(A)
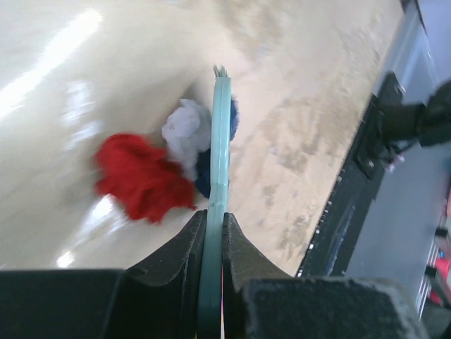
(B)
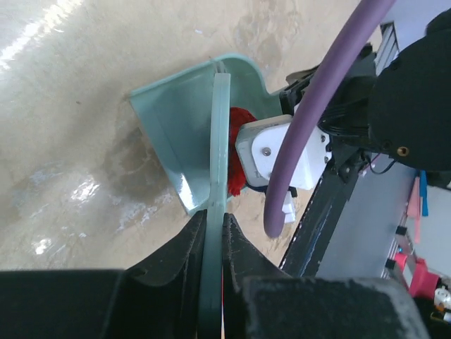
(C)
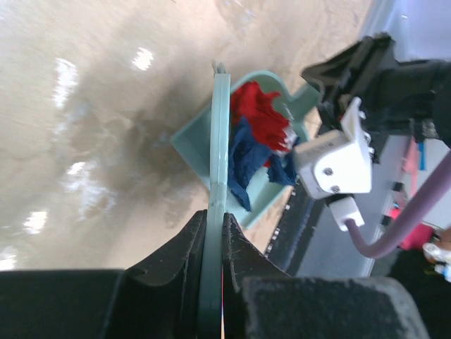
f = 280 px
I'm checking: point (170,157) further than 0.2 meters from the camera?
Yes

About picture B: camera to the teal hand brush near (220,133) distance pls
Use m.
0.148

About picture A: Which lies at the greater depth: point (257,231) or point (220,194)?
point (257,231)

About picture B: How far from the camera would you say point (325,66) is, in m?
0.095

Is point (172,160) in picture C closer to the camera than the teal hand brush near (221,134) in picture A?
No

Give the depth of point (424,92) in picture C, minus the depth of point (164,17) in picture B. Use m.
-0.056

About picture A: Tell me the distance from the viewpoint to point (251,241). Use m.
0.316

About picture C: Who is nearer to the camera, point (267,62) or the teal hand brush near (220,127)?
teal hand brush near (220,127)

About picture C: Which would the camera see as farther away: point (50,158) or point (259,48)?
point (259,48)

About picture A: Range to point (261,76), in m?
0.307

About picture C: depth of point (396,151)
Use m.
0.792

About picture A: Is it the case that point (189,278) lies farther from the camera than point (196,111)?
No

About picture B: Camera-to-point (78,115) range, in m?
0.213

